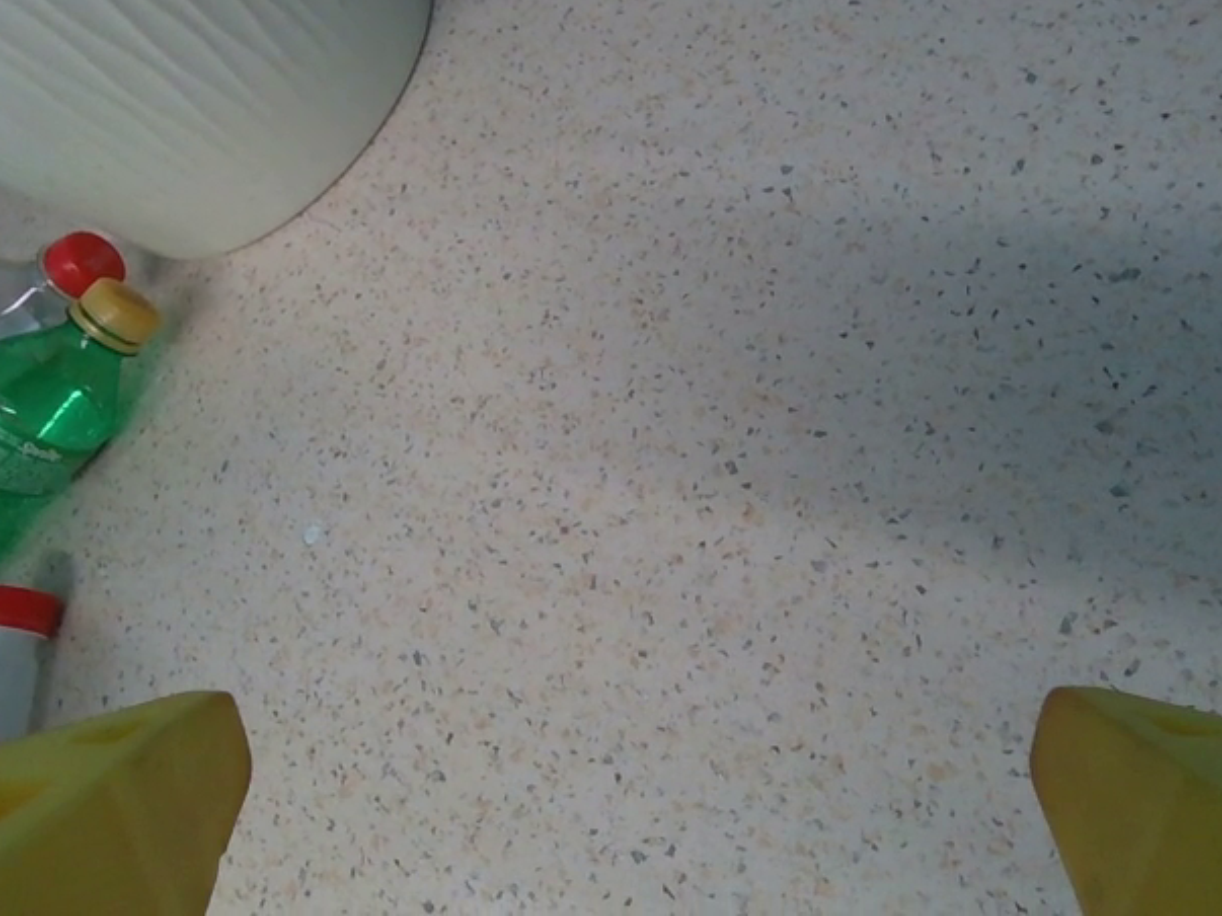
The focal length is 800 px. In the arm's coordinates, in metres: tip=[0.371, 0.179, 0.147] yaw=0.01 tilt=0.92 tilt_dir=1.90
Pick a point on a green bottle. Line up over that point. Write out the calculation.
Green bottle: pixel (47, 384)
Spot straight below the gripper: (831, 749)
Gap right in the picture ≈ -0.308 m
Gap up in the picture ≈ 0.148 m
Picture right, in the arm's axes = (cos(yaw), sin(yaw)) = (cos(0.01), sin(0.01)) = (1.000, 0.010)
Picture up, in the arm's axes = (-sin(yaw), cos(yaw)) = (-0.010, 1.000)
Move = gap right · picture right + gap up · picture up = -0.308 · (1.000, 0.010) + 0.148 · (-0.010, 1.000) = (-0.309, 0.145) m
Target = tip + move = (0.371, 0.179) + (-0.309, 0.145) = (0.062, 0.324) m
Length of the move = √((-0.309)² + 0.145²) = 0.341 m
Lined up before moving (within 0.02 m)? 0.341 ≥ 0.02, so no
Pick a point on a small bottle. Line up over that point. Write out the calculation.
Small bottle: pixel (17, 621)
Spot straight below the gripper: (831, 749)
Gap right in the picture ≈ -0.323 m
Gap up in the picture ≈ 0.052 m
Picture right, in the arm's axes = (cos(yaw), sin(yaw)) = (cos(0.01), sin(0.01)) = (1.000, 0.010)
Picture up, in the arm's axes = (-sin(yaw), cos(yaw)) = (-0.010, 1.000)
Move = gap right · picture right + gap up · picture up = -0.323 · (1.000, 0.010) + 0.052 · (-0.010, 1.000) = (-0.324, 0.049) m
Target = tip + move = (0.371, 0.179) + (-0.324, 0.049) = (0.047, 0.228) m
Length of the move = √((-0.324)² + 0.049²) = 0.328 m
Lined up before moving (within 0.02 m)? 0.328 ≥ 0.02, so no
